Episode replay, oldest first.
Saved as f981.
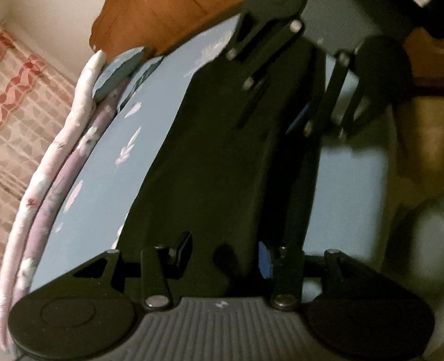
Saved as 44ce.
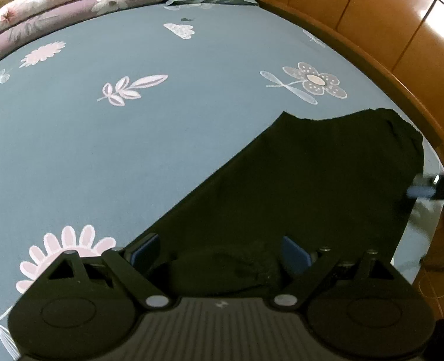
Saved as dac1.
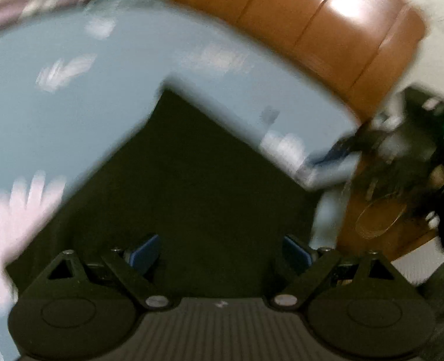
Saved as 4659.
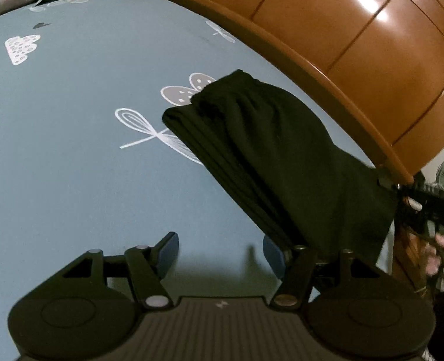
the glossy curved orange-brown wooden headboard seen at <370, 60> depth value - 38.1 centimetres
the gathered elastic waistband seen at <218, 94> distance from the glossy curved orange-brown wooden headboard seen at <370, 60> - 44.2 centimetres
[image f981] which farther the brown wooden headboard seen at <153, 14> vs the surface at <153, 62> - the surface at <153, 62>
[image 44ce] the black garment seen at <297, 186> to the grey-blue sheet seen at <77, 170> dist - 27.7 centimetres
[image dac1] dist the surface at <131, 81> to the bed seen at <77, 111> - 11.6 centimetres
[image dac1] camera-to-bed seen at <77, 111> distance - 24.2 centimetres
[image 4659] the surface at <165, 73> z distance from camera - 28.5 centimetres
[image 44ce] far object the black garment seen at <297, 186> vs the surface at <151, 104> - the surface at <151, 104>
